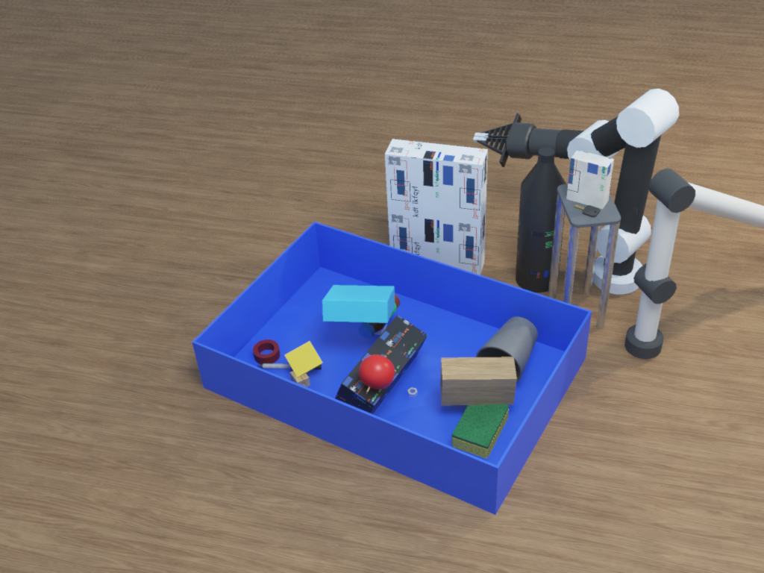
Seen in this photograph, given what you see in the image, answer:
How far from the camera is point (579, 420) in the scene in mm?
1644

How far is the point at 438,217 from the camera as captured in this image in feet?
6.137

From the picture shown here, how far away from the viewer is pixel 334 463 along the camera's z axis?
1598 mm

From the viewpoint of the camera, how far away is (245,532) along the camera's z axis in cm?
150.2

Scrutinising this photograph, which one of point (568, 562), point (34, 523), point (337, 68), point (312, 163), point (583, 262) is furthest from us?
point (337, 68)

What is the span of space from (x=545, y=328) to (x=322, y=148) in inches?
34.07

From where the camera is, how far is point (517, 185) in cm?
219.4

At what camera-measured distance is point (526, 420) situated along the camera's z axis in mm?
1494

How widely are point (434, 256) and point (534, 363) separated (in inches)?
13.09

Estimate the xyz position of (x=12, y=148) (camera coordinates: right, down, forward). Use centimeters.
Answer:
(-96.5, -36.1, 243.2)

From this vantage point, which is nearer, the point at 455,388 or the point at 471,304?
the point at 455,388

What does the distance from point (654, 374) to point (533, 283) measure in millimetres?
309

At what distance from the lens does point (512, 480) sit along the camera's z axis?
1532 millimetres

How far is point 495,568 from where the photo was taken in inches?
56.30

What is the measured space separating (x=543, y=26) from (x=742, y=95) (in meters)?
0.649

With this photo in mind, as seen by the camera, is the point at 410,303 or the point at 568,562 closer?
the point at 568,562

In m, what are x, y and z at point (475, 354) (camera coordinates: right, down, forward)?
(0.178, 0.129, 1.777)

